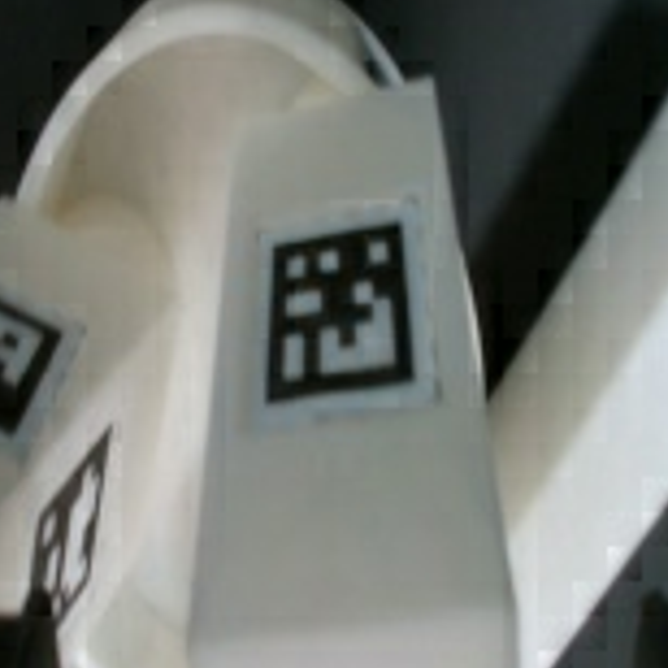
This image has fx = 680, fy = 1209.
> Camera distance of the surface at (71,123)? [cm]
12.9 cm
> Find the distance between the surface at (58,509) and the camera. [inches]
4.2 in
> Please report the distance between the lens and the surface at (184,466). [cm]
16.8 cm
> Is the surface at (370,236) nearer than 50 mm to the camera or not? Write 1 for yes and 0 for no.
0
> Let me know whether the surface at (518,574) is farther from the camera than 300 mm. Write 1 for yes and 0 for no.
0
